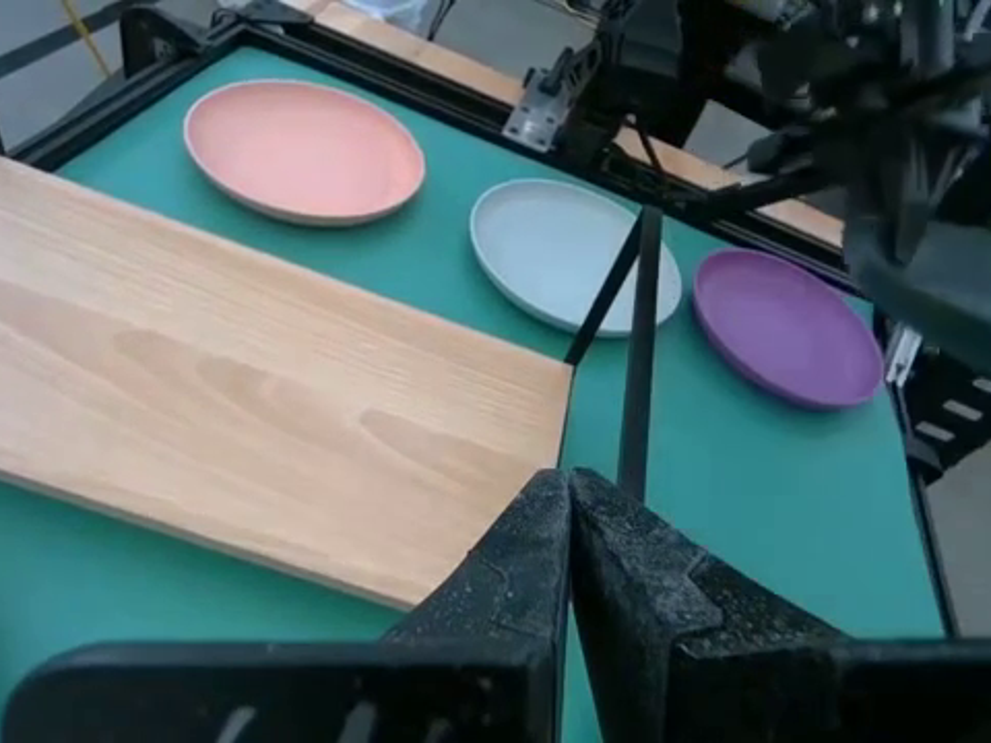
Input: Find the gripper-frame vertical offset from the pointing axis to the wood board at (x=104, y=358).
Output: 56mm down.
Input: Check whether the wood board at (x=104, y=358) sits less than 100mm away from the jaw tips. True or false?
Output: False.
